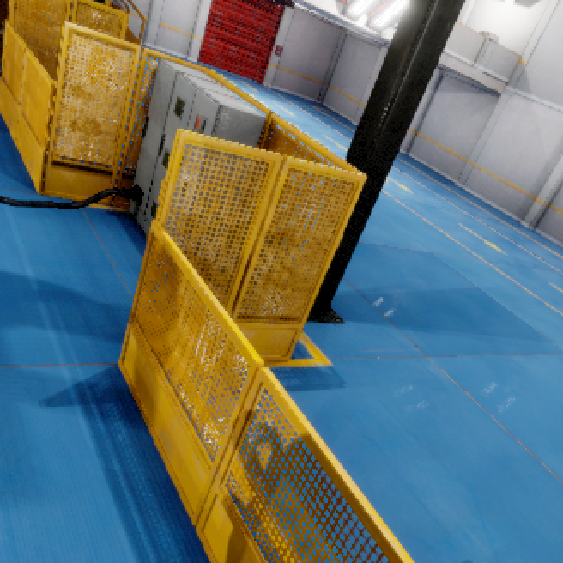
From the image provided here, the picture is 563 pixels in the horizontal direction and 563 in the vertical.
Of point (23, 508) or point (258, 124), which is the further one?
point (258, 124)

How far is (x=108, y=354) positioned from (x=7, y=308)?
3.62 ft

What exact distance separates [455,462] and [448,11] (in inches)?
191

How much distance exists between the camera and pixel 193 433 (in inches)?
156

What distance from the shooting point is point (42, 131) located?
26.9 ft

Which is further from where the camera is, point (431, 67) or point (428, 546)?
point (431, 67)

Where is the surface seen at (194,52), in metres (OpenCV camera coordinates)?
(-4.13, -10.70, 28.48)

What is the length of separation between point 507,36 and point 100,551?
25287 millimetres

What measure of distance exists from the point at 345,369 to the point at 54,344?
3.33 m

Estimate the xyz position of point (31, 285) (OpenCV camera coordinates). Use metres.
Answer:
(-2.66, 0.09, 5.99)

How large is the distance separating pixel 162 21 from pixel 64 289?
24386 mm

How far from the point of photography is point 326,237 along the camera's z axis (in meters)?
5.75

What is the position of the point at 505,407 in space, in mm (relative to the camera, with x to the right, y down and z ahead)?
(3066, 1752, 7263)

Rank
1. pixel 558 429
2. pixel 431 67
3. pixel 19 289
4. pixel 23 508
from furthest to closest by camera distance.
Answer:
1. pixel 558 429
2. pixel 431 67
3. pixel 19 289
4. pixel 23 508

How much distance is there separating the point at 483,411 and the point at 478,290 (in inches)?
204

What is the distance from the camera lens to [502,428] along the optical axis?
671cm

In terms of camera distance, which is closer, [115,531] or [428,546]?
[115,531]

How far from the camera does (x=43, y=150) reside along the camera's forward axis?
8020mm

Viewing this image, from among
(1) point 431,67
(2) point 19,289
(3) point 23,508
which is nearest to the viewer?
(3) point 23,508

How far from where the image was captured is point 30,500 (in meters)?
3.59

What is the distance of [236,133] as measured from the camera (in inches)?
267

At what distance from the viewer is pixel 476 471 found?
18.6ft

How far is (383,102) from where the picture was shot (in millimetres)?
6694
